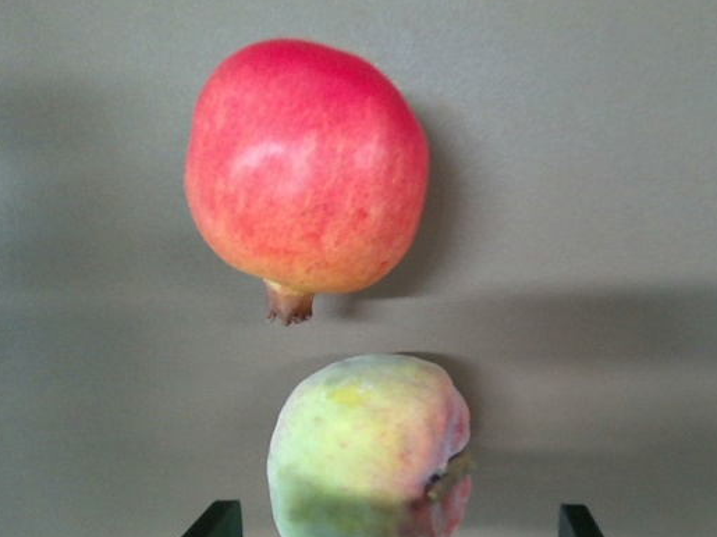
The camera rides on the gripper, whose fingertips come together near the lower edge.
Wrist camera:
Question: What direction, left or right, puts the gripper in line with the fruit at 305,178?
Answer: Left, as far as I can tell.

